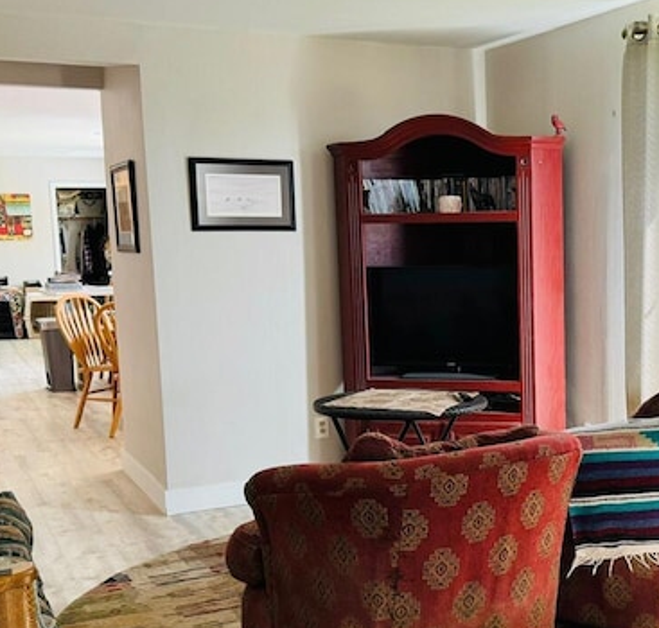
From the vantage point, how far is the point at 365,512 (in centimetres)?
223

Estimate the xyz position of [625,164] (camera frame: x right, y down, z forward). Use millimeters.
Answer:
(1269, -641, 3968)

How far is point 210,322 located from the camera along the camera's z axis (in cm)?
448

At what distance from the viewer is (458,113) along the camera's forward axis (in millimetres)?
5112

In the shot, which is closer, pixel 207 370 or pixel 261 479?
pixel 261 479

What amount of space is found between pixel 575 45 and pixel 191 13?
1837mm

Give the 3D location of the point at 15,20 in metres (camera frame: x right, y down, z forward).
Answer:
(-1.33, -1.24, 3.96)

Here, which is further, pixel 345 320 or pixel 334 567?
pixel 345 320

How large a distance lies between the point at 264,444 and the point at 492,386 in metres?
1.18

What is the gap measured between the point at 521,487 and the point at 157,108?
2.72 m

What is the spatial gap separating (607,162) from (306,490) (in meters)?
2.66

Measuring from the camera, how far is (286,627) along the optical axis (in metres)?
2.57

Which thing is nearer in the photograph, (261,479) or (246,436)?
(261,479)

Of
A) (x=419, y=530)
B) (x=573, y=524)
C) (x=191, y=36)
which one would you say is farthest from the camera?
(x=191, y=36)

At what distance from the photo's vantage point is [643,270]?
3914 mm

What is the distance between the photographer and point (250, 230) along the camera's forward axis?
4.53 m

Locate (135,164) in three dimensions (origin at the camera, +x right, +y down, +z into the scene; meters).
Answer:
(-0.92, -0.71, 4.41)

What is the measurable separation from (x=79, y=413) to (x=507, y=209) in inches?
135

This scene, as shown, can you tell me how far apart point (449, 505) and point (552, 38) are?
311cm

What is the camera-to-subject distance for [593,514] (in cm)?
270

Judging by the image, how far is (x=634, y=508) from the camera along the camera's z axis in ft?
8.86

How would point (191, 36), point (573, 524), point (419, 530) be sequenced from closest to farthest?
point (419, 530), point (573, 524), point (191, 36)

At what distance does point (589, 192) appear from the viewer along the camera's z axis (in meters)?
4.41
